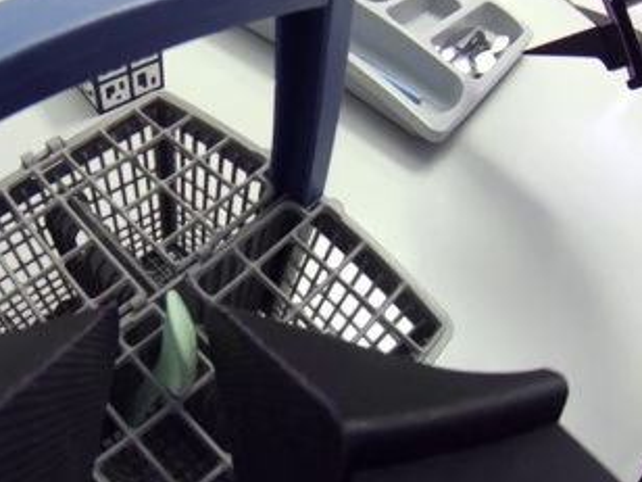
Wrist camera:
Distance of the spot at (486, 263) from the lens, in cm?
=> 32.2 centimetres
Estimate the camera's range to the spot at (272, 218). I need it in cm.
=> 15.2 centimetres
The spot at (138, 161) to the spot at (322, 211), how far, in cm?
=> 7.0 centimetres
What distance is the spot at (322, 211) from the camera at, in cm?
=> 15.9 centimetres
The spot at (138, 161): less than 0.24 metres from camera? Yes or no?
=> yes
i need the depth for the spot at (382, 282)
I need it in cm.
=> 15.6 centimetres
